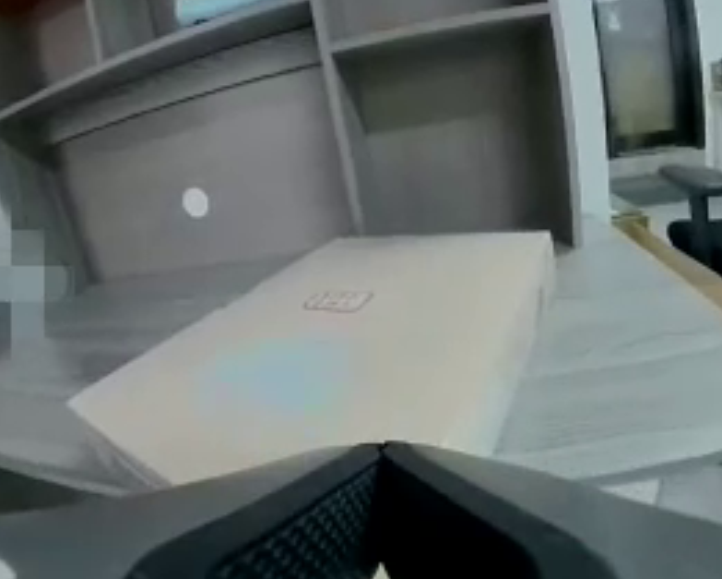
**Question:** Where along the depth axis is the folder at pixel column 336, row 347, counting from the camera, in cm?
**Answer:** The depth is 25.3 cm.

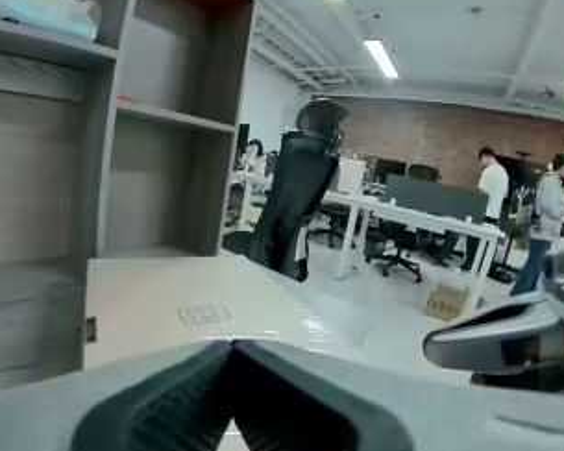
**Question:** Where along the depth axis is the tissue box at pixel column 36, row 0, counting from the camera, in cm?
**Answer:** The depth is 18.1 cm.

